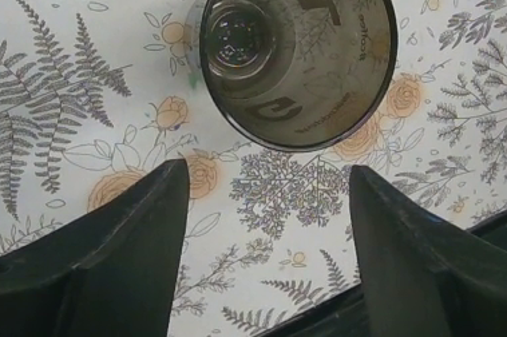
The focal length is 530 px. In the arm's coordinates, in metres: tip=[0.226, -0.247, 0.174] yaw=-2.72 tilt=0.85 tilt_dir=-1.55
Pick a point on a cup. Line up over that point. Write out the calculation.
Cup: at (292, 36)
Going straight down, the gripper lands at: (157, 116)
Error right in the image ≈ 0.072 m
Error up in the image ≈ 0.044 m
Image right, in the arm's axes = (cos(yaw), sin(yaw)) = (cos(-2.72), sin(-2.72)) = (-0.912, -0.409)
Image up, in the arm's axes = (-sin(yaw), cos(yaw)) = (0.409, -0.912)
Move = error right × image right + error up × image up = 0.072 × (-0.912, -0.409) + 0.044 × (0.409, -0.912) = (-0.048, -0.070) m
New position = tip + move = (0.226, -0.247) + (-0.048, -0.070) = (0.178, -0.317) m
Length of the move = √((-0.048)² + (-0.070)²) = 0.085 m
Lined up before the move (within 0.02 m)? 0.085 ≥ 0.02, so no
